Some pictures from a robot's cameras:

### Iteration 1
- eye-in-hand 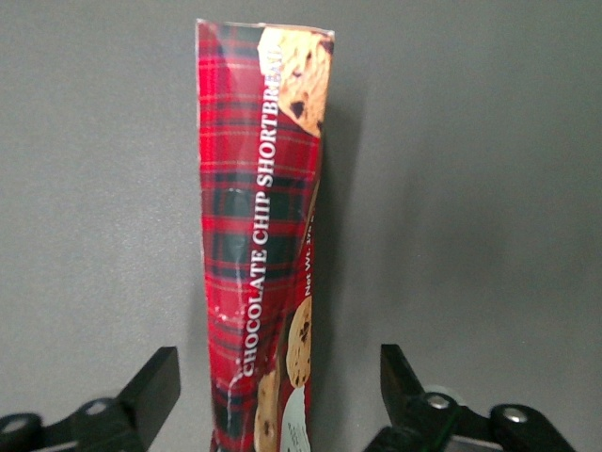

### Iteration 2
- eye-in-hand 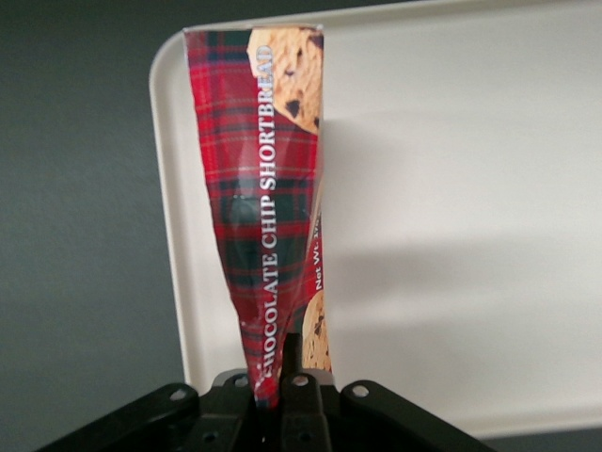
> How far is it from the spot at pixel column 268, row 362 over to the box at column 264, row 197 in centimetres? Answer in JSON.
{"result_cm": 4.7}
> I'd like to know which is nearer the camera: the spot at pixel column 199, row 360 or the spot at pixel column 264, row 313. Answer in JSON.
{"result": "spot at pixel column 264, row 313"}
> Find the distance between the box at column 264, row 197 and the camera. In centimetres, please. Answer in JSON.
{"result_cm": 9.5}
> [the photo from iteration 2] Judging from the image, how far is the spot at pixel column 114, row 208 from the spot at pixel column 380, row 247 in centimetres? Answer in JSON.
{"result_cm": 18.0}
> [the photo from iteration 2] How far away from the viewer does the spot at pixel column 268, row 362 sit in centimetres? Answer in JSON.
{"result_cm": 10.5}
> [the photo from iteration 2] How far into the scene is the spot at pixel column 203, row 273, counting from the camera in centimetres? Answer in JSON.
{"result_cm": 24.6}
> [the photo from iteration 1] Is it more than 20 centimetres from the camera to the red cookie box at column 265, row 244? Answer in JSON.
{"result": false}
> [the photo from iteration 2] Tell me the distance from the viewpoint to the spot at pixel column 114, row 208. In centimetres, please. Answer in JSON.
{"result_cm": 24.3}
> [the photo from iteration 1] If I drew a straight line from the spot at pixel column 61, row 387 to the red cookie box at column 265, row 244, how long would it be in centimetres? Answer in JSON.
{"result_cm": 17.2}
